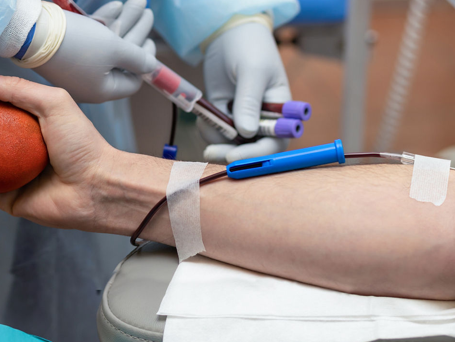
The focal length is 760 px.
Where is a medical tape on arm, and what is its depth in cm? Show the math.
Location: (185, 207)
Endpoints: (184, 162), (187, 258)
Apparent size = √((187 − 184)² + (258 − 162)²) = 96 px
True size ≈ 6.7 cm
Depth = focal length × true size / apparent size = 760 × 6.7 / 96 = 53.0 cm
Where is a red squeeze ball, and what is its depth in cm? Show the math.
Location: (5, 147)
Endpoints: (2, 101), (7, 191)
Apparent size = √((7 − 2)² + (191 − 101)²) = 90 px
True size ≈ 6.1 cm
Depth = focal length × true size / apparent size = 760 × 6.1 / 90 = 51.5 cm
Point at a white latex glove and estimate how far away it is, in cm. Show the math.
Location: (247, 86)
Endpoints: (236, 160), (248, 22)
Apparent size = √((248 − 236)² + (160 − 22)²) = 139 px
True size ≈ 11.8 cm
Depth = focal length × true size / apparent size = 760 × 11.8 / 139 = 64.5 cm
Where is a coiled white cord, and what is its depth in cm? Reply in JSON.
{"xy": [405, 63], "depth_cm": 116.4}
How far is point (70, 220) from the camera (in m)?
0.543
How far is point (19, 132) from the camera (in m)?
0.508
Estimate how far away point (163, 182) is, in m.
0.540
